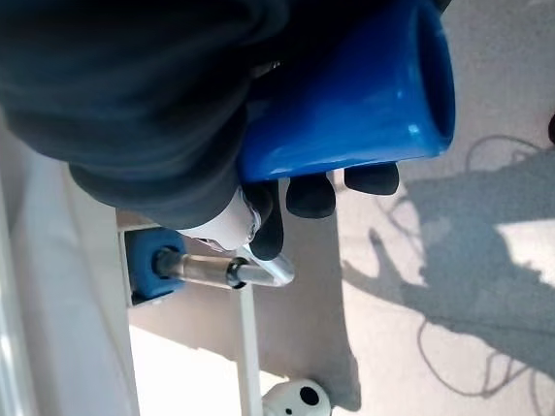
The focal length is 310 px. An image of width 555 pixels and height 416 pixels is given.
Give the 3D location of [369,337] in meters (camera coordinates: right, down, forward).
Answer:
(0.173, 0.246, 0.575)

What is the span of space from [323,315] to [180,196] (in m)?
0.611

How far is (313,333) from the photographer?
0.646 metres

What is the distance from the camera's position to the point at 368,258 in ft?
1.849

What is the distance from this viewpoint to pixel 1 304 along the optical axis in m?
0.129

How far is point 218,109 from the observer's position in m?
0.063

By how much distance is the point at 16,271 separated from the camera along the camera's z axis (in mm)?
134

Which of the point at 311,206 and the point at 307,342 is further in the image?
the point at 307,342

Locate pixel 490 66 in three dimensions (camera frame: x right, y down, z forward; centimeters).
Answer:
(29.9, -19.9, 44.8)

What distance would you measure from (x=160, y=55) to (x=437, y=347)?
0.599 meters

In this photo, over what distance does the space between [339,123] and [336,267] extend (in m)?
0.549

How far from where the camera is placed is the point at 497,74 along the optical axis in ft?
1.460

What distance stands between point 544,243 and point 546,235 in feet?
0.040

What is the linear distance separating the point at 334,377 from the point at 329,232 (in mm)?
305

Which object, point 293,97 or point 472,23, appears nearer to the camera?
point 293,97

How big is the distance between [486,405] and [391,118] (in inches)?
23.73

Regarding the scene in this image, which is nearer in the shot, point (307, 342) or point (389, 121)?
point (389, 121)

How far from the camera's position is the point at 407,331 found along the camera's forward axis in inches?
21.03

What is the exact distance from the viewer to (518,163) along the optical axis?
1.433ft

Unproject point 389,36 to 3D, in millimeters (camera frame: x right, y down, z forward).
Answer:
(25, -38, 71)

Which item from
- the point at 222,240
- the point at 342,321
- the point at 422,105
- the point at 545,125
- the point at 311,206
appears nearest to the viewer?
the point at 422,105

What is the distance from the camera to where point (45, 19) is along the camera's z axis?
40mm

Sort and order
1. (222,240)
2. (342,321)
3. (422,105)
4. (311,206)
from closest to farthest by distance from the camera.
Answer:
(422,105) < (222,240) < (311,206) < (342,321)
